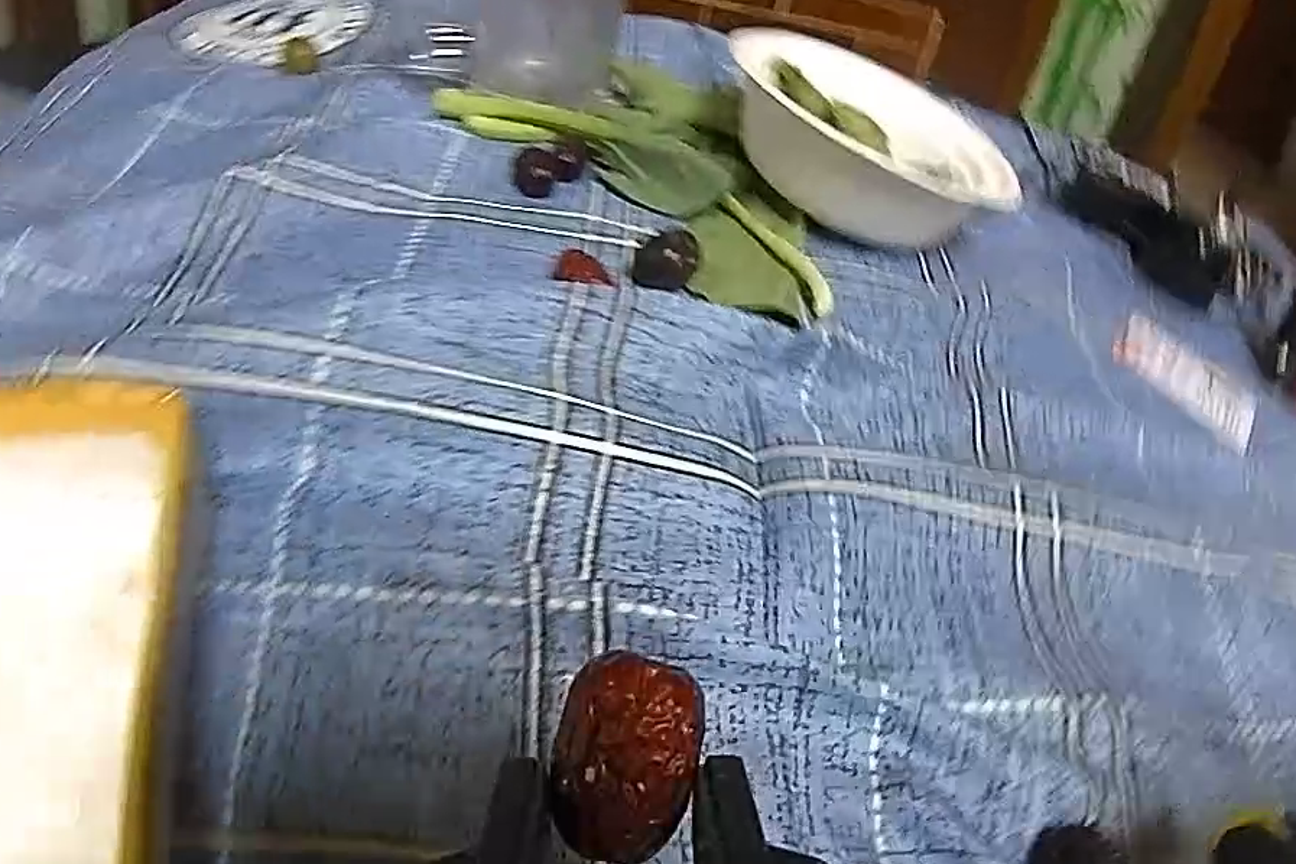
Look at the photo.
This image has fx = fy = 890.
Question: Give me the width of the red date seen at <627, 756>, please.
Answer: about 0.020 meters

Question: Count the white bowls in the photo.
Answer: There is one white bowl.

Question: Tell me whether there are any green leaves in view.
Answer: Yes, there are green leaves in view.

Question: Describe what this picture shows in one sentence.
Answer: A gripper holds a wrinkled, reddish-brown dried fruit over a blue plaid cloth, with green leaves, small dark round objects, a white bowl and a yellow-edged white object also in view.

